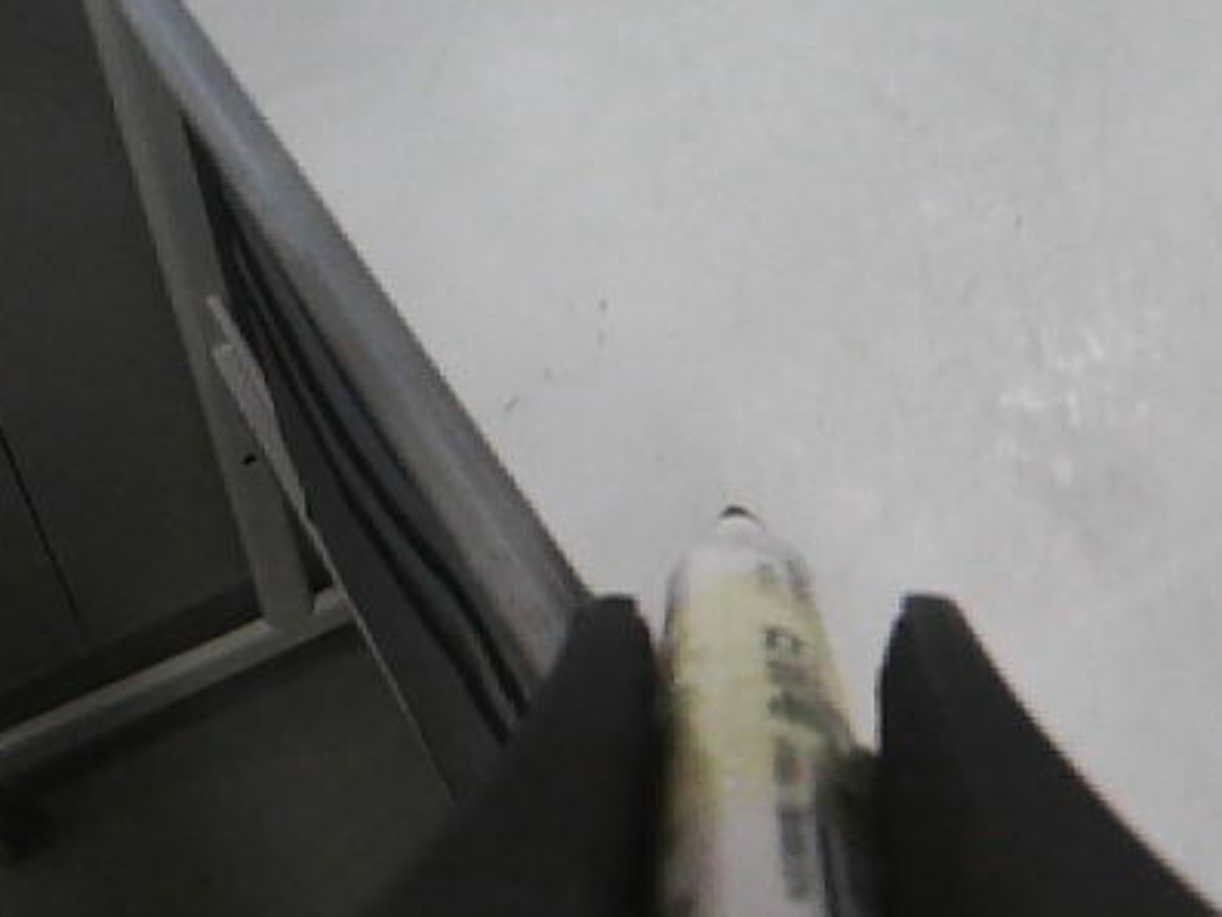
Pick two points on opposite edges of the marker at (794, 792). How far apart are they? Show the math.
Real span ~ 1.2 cm
Opposite edges: (669, 792), (866, 792)
Span in the image = 866 - 669 = 197 px
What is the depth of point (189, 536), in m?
1.263
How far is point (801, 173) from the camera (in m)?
0.307
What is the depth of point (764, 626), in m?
0.108
